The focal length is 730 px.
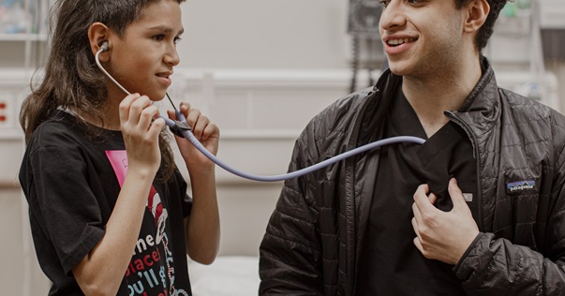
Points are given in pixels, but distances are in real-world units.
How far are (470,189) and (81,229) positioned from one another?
30.0 inches

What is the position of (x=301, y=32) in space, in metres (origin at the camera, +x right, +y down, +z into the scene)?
(0.07, -0.45, 2.84)

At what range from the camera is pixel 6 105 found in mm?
2606

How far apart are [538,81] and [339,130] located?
1.56 meters

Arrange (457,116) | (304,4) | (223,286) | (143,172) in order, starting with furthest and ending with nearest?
(304,4)
(223,286)
(457,116)
(143,172)

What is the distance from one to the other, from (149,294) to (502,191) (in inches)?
27.5

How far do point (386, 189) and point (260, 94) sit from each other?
132 cm

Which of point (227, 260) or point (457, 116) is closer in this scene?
point (457, 116)

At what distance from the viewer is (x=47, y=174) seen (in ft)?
3.92

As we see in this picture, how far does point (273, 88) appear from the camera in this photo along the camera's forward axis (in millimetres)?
2781

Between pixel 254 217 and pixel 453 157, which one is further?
pixel 254 217

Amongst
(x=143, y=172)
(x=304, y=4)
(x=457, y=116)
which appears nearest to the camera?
(x=143, y=172)

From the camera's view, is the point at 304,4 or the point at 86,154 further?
the point at 304,4

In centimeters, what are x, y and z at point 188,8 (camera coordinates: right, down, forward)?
(-36, -53, 277)

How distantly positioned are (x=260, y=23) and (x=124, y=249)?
179 cm

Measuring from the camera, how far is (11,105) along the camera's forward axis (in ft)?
8.57

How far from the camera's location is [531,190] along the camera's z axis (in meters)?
1.44

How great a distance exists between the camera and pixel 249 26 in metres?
2.81

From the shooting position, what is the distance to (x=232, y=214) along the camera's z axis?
281 cm

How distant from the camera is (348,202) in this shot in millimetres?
1507

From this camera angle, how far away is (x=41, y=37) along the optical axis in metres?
2.63

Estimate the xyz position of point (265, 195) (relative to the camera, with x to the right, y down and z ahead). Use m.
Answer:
(-0.07, 0.18, 2.84)

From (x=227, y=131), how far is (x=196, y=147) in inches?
54.3
